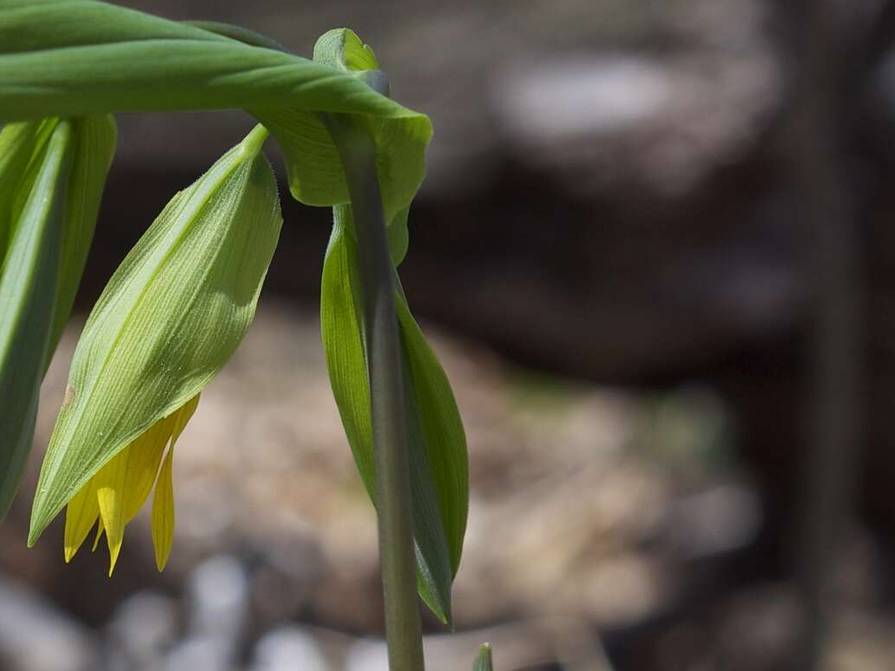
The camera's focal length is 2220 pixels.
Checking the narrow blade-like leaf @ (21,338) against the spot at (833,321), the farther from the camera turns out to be the spot at (833,321).
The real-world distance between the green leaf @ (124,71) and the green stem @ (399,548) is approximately 6.7 cm.
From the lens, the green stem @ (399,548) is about 27.7 cm away.
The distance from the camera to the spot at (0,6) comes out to 26.5 cm.
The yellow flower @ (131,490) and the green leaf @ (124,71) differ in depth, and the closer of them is the green leaf.
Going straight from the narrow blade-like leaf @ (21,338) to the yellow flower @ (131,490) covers 2.9 cm.
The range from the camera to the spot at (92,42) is 26.4 cm.
